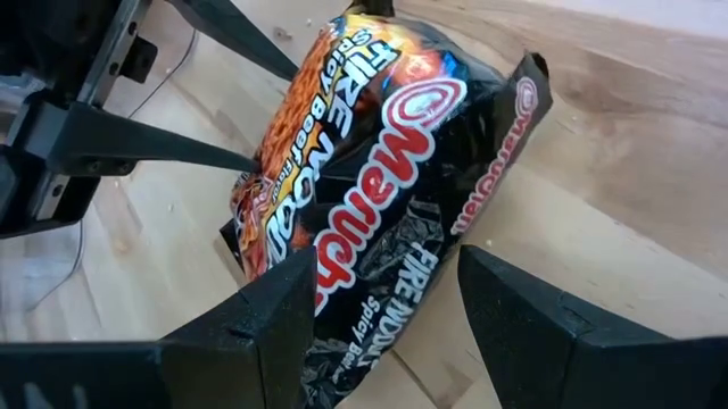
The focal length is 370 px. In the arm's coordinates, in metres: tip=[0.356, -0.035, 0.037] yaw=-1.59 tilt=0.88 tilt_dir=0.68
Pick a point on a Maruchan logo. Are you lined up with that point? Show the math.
Maruchan logo: pixel (418, 107)
Going straight down, the gripper lands at: (450, 275)
Error right in the picture ≈ 0.010 m, after correcting for the viewing angle (in raw pixels, the point is left of the landing spot)
Error up in the picture ≈ 0.049 m
Picture right, in the arm's axes = (cos(yaw), sin(yaw)) = (cos(-1.59), sin(-1.59)) = (-0.019, -1.000)
Picture up, in the arm's axes = (-sin(yaw), cos(yaw)) = (1.000, -0.019)
Move = error right × picture right + error up × picture up = 0.010 × (-0.019, -1.000) + 0.049 × (1.000, -0.019) = (0.049, -0.011) m
New position = tip + move = (0.356, -0.035) + (0.049, -0.011) = (0.405, -0.046) m
Length of the move = √(0.049² + (-0.011)²) = 0.050 m
Lined up (within 0.02 m)? 0.050 ≥ 0.02, so no
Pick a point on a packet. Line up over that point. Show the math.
Packet: pixel (395, 138)
Going straight down, the gripper lands at: (450, 275)
Error right in the picture ≈ 0.001 m
Error up in the picture ≈ 0.041 m
Picture right, in the arm's axes = (cos(yaw), sin(yaw)) = (cos(-1.59), sin(-1.59)) = (-0.019, -1.000)
Picture up, in the arm's axes = (-sin(yaw), cos(yaw)) = (1.000, -0.019)
Move = error right × picture right + error up × picture up = 0.001 × (-0.019, -1.000) + 0.041 × (1.000, -0.019) = (0.041, -0.002) m
New position = tip + move = (0.356, -0.035) + (0.041, -0.002) = (0.397, -0.037) m
Length of the move = √(0.041² + (-0.002)²) = 0.041 m
Lined up to begin with (within 0.02 m)? 0.041 ≥ 0.02, so no
